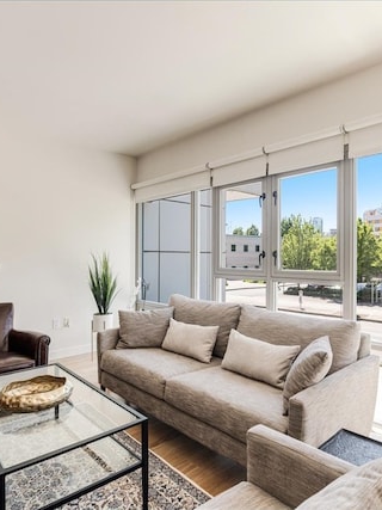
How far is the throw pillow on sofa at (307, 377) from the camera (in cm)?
177.1
